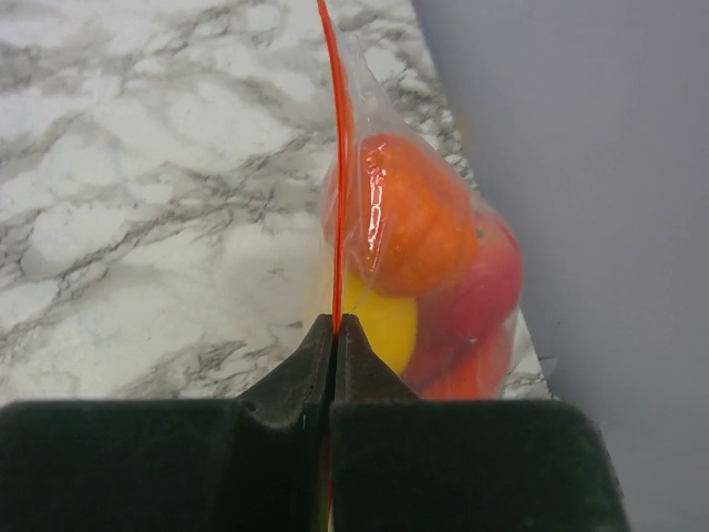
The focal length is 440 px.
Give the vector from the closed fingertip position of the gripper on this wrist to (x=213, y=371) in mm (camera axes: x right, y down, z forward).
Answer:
(-111, 64, 204)

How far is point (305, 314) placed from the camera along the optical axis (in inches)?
15.28

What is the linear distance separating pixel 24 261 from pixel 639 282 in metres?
0.51

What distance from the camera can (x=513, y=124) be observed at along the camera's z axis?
464mm

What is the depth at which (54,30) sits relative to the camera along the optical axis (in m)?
0.34

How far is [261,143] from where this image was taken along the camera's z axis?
15.65 inches

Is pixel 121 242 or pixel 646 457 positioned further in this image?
pixel 646 457

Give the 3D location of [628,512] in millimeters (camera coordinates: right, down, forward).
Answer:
(316, 284, 501)

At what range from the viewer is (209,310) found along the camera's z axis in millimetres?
359

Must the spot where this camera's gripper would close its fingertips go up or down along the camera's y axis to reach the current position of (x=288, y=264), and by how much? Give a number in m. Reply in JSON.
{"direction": "up", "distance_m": 0.023}

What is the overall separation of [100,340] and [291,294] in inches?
6.01

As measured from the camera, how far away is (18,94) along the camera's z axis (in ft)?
1.08

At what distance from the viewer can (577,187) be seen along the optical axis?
424mm

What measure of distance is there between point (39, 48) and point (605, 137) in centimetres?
47.8

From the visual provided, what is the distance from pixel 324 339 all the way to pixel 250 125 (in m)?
0.33

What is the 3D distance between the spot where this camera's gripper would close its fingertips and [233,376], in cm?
24.0

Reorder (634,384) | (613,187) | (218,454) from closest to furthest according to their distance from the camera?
(218,454)
(613,187)
(634,384)

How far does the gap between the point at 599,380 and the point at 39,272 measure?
537mm

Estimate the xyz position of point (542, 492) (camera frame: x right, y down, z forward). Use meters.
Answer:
(0.013, 0.015, 0.030)

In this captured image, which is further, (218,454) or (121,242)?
(121,242)

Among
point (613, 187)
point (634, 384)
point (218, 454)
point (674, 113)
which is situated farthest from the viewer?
point (634, 384)

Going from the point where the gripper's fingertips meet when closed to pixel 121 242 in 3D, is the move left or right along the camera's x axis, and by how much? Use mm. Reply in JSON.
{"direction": "left", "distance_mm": 180}

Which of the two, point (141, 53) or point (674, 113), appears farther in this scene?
point (141, 53)

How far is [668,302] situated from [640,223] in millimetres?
75

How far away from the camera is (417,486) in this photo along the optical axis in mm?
30

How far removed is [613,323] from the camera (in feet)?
1.44

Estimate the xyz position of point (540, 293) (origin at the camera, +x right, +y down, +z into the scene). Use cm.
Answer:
(21.3, 2.9, 50.5)
